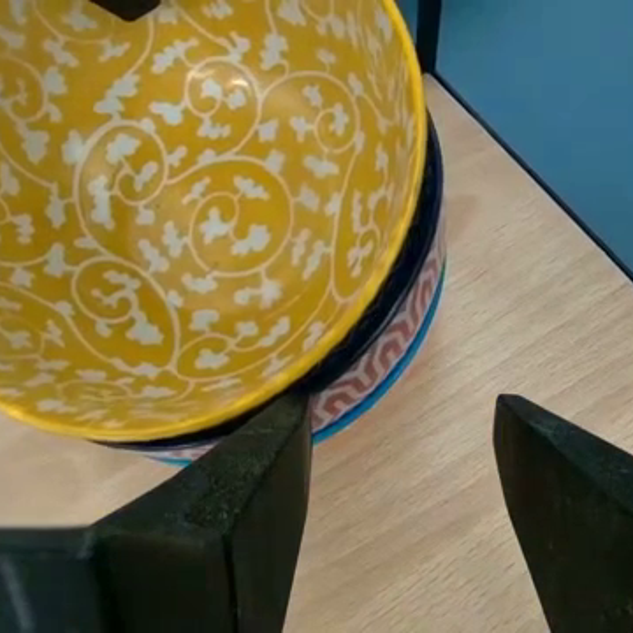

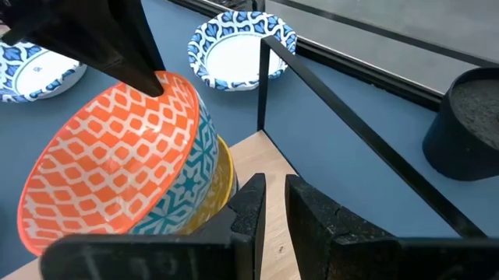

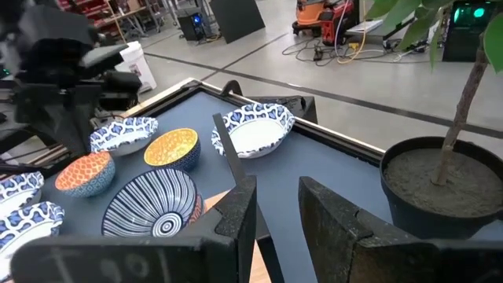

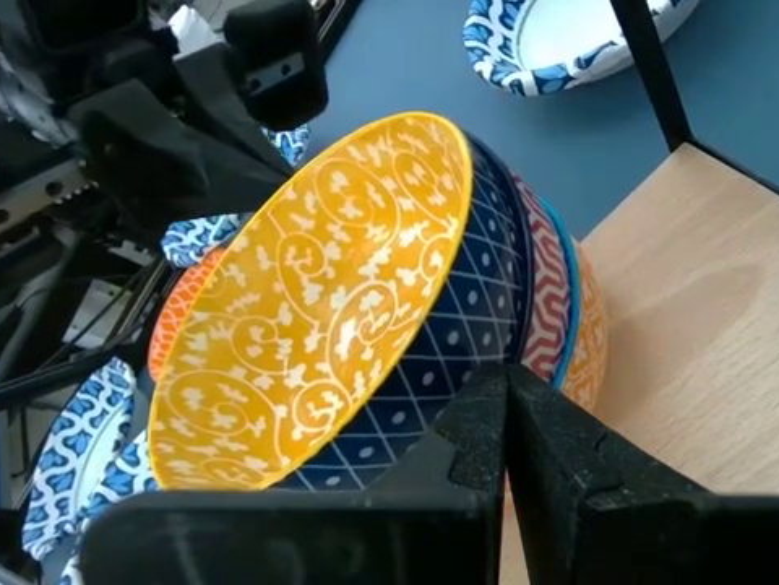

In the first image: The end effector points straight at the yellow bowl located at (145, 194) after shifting 6.9 centimeters to the left and 3.2 centimeters up.
